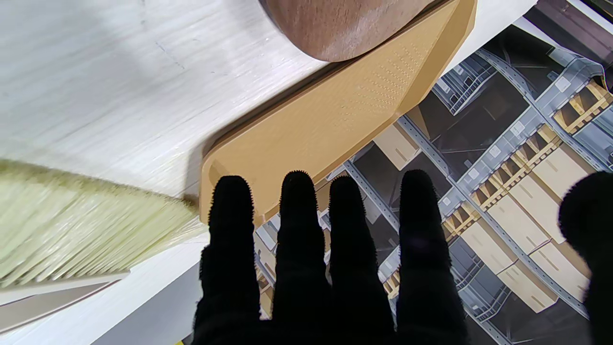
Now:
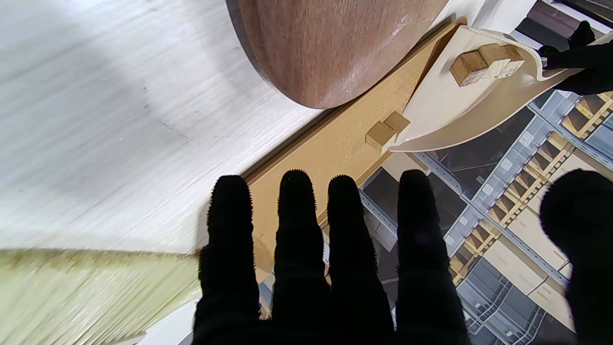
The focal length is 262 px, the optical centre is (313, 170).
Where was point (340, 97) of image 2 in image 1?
[343, 52]
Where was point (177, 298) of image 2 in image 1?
[164, 240]
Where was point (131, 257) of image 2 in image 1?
[119, 189]
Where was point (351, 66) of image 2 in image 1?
[358, 18]
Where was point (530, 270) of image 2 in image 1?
[503, 252]
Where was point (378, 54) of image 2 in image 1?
[386, 10]
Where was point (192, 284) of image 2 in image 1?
[179, 228]
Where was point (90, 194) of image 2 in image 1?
[80, 112]
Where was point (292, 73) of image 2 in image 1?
[297, 11]
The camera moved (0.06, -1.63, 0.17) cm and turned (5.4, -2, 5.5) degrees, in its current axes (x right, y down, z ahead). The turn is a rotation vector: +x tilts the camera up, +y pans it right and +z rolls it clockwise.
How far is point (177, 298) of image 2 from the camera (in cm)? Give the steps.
Same point in image 1: (164, 240)
Lens distortion: small
Corrected for the turn = (164, 240) rotated by (-5.4, 2, -5.5) degrees = (180, 280)
Parallax in y = 280 − 298 = -18 px
Pixels from centre = 280 − 170 = 110 px
Depth = (focal length × move down − pixels from centre × move ahead) / parallax = (262 × (-1.63) − 110 × 0.17) / (-18) = (-427.06 − 18.7) / (-18) = -445.76 / (-18) = 24.8 cm
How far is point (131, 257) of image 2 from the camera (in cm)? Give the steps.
Same point in image 1: (119, 189)
Lens distortion: small
Corrected for the turn = (119, 189) rotated by (-5.4, 2, -5.5) degrees = (134, 231)
Parallax in y = 231 − 257 = -26 px
Pixels from centre = 231 − 170 = 61 px
Depth = (focal length × move down − pixels from centre × move ahead) / parallax = (262 × (-1.63) − 61 × 0.17) / (-26) = (-427.06 − 10.37) / (-26) = -437.43 / (-26) = 16.8 cm
